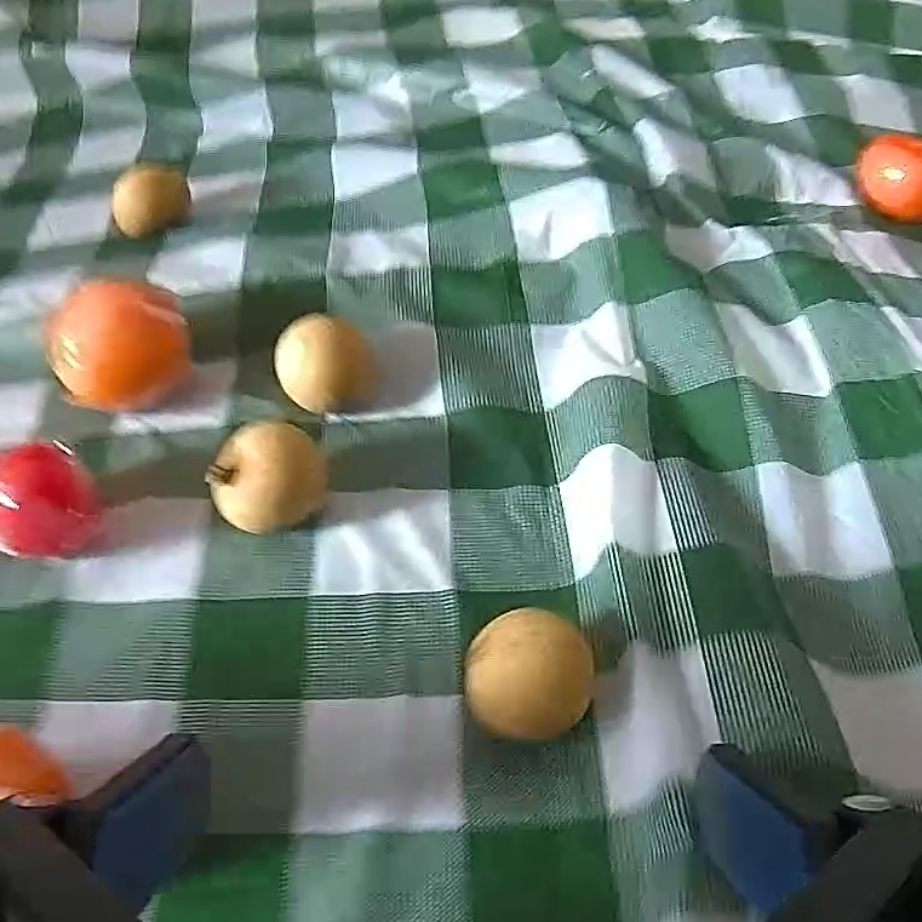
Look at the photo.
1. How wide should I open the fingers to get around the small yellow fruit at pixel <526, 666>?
2.5 cm.
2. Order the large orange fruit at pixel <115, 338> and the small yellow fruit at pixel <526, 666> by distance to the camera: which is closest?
The small yellow fruit.
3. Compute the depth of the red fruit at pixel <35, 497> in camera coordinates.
19.7 cm.
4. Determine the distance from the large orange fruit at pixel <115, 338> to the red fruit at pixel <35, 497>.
5.2 cm.
